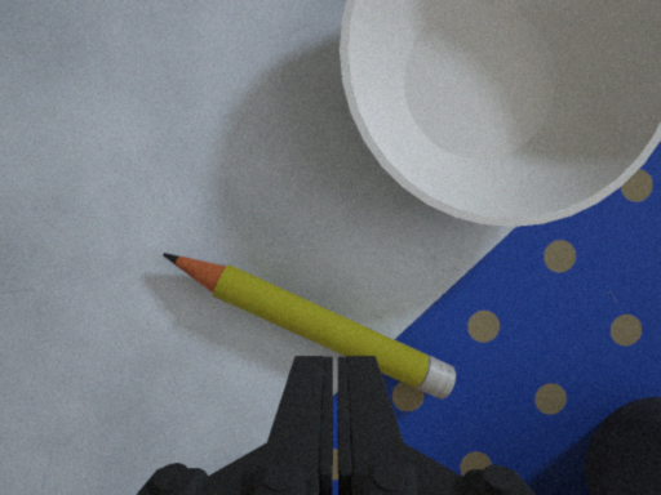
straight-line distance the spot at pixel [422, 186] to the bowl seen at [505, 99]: 6.2 cm.
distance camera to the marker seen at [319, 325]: 16.9 cm.
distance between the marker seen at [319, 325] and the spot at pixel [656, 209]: 15.8 cm.
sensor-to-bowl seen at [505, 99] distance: 17.7 cm.
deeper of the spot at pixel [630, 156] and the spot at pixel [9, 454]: The spot at pixel [9, 454].
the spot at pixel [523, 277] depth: 18.6 cm.
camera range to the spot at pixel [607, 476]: 17.3 cm.
